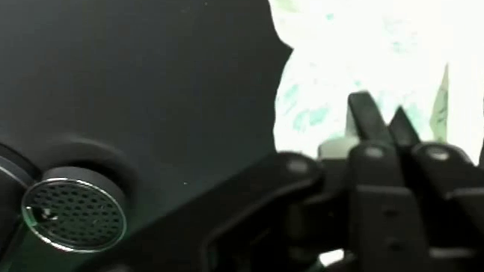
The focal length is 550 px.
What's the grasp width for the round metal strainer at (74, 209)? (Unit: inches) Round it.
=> 4 inches.
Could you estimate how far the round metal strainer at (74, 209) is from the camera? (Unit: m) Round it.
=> 0.48 metres.
